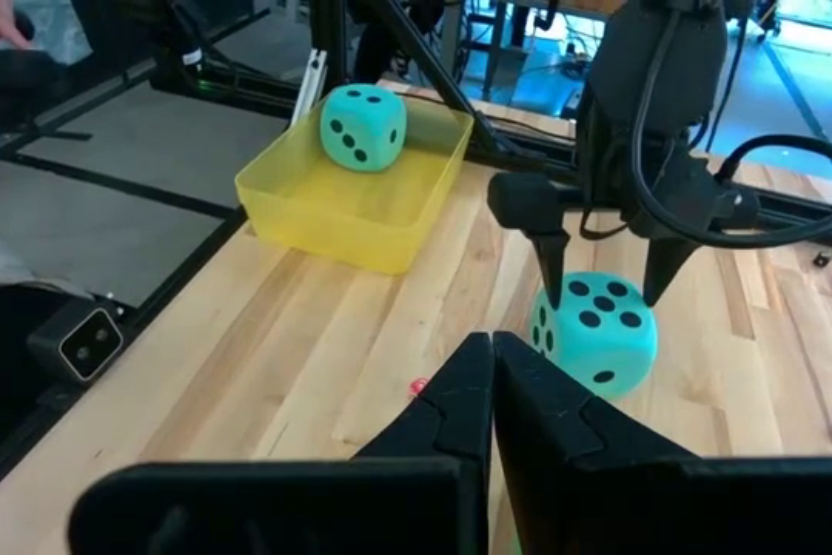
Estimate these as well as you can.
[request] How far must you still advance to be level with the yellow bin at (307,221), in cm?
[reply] 37.0 cm
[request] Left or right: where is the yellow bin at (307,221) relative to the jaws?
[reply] left
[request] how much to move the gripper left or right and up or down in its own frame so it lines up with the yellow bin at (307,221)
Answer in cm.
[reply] left by 15.1 cm / down by 6.3 cm
